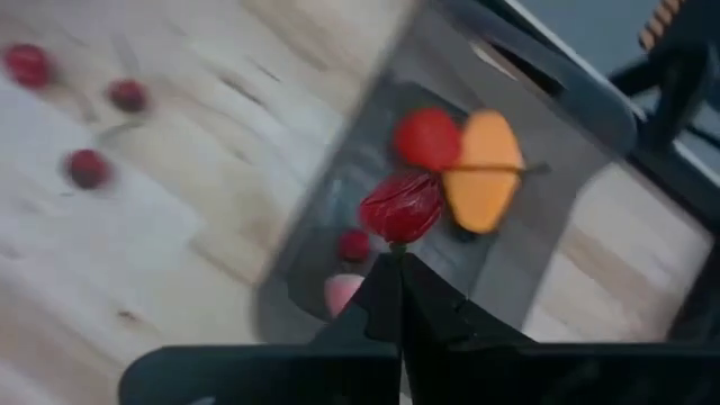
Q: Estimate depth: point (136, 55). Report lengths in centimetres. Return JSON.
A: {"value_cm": 23.4}
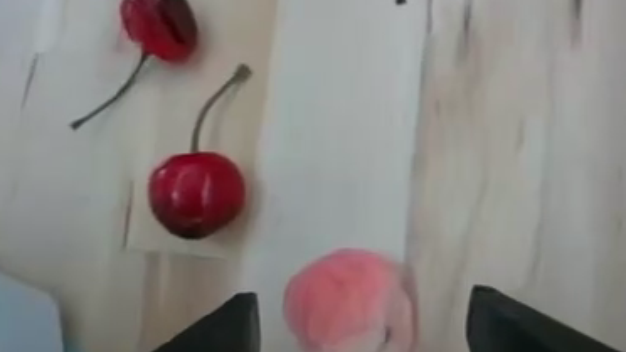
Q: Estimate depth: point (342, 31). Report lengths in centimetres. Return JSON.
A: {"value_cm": 15.7}
